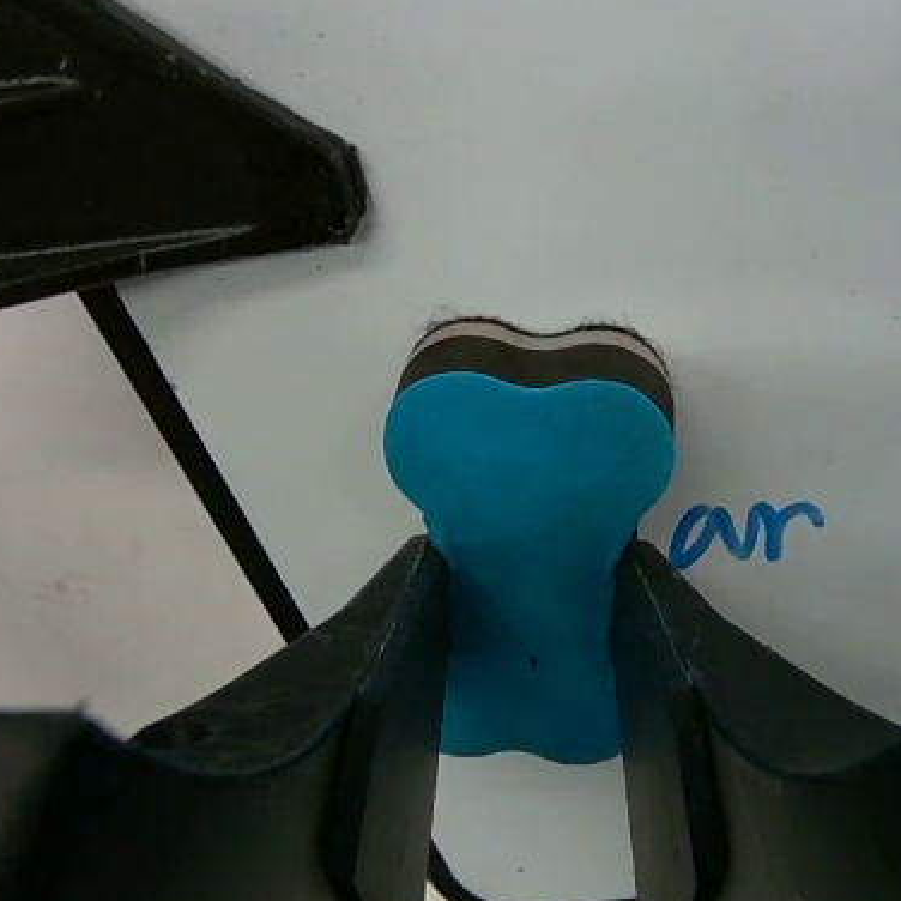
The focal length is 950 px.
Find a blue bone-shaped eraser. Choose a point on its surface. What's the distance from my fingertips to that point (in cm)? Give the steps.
Where the fingertips would meet: pixel (515, 547), depth ≈ 14.9 cm
Blue bone-shaped eraser: pixel (525, 446), depth ≈ 12.7 cm
Forward = object depth - fingertip depth = 12.7 - 14.9 = -2.2 cm
Right of the fingertips ≈ 0.2 cm
Down from the fingertips ≈ -1.6 cm
Straight-line distance = sqrt(forward^2 + right^2 + down^2) = sqrt((-2.2)^2 + 0.2^2 + (-1.6)^2) = 2.7 cm
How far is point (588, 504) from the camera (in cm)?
13.0
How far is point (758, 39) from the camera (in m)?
0.125
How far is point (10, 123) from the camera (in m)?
0.112
